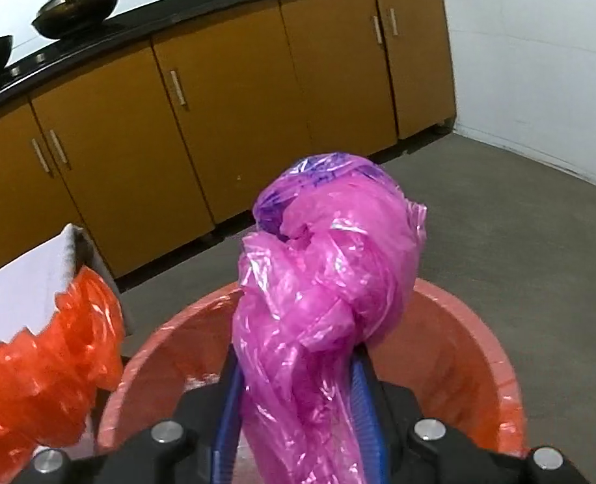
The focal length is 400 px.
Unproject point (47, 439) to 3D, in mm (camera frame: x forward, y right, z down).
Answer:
(125, -102, 79)

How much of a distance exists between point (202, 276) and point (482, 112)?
1302 millimetres

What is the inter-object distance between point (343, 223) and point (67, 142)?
1.128 metres

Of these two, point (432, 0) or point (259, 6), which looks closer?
point (259, 6)

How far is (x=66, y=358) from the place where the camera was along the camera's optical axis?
13.3 cm

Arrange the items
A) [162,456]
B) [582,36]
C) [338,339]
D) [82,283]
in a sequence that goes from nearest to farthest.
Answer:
[162,456], [338,339], [82,283], [582,36]

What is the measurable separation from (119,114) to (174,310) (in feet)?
1.954

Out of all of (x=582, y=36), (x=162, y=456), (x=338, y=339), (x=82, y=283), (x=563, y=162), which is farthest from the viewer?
(x=563, y=162)

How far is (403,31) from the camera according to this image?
1344 mm

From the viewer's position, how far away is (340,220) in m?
0.115

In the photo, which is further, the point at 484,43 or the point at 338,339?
the point at 484,43

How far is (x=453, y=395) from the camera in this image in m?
0.278

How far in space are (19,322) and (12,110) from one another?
819 millimetres

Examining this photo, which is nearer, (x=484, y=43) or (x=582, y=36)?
(x=582, y=36)

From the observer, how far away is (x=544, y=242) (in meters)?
0.989

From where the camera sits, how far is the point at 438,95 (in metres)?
1.558

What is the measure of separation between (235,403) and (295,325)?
0.081 ft

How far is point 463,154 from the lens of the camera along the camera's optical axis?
1.527m

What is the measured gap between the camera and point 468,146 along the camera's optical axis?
1.583 meters

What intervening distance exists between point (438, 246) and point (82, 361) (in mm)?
1081

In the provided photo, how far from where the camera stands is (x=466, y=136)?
1.654 metres

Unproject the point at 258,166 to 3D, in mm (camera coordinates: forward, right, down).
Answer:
(1318, -131, -252)

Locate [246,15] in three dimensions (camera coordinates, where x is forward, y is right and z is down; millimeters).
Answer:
(1074, -155, -693)
